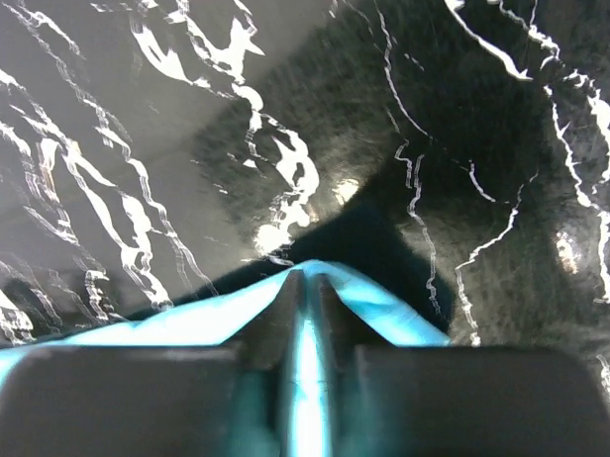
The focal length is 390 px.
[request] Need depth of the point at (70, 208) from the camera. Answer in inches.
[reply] Close to 9.5 inches.
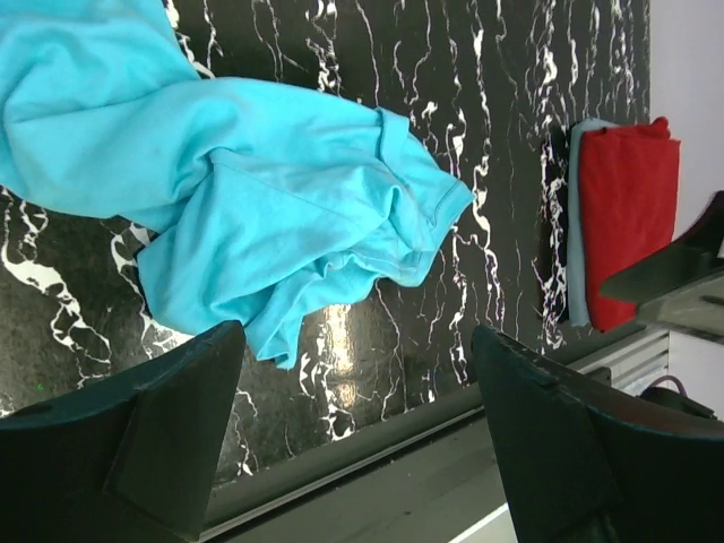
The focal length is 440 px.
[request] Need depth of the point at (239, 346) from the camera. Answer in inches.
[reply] Close to 5.6 inches.
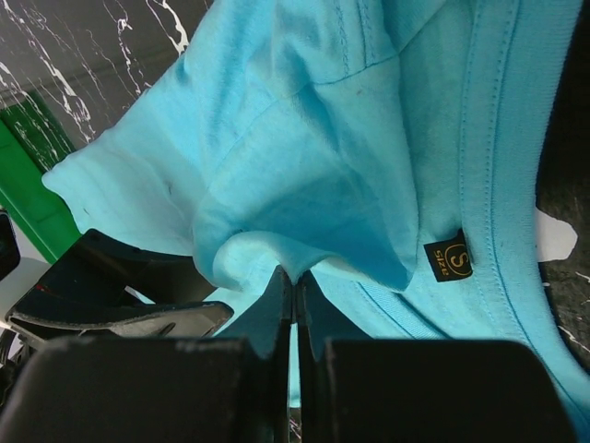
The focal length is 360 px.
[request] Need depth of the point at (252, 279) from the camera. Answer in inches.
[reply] Close to 9.1 inches.
